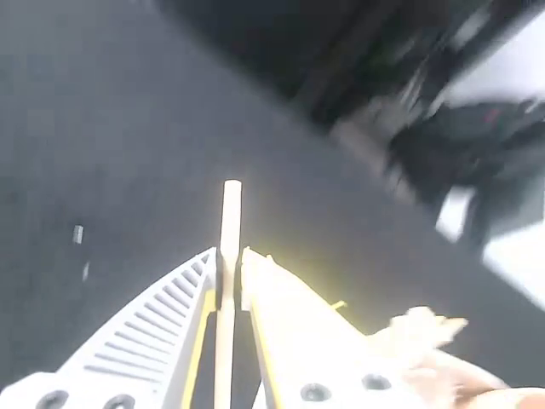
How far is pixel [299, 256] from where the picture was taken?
39.9 cm
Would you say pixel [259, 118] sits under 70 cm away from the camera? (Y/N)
Y
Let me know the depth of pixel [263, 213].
40.6 cm
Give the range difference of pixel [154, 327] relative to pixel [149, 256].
-25.5 cm
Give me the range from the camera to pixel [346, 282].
40.4 cm
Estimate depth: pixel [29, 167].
34.3 cm
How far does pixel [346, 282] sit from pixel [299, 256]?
5.7 cm
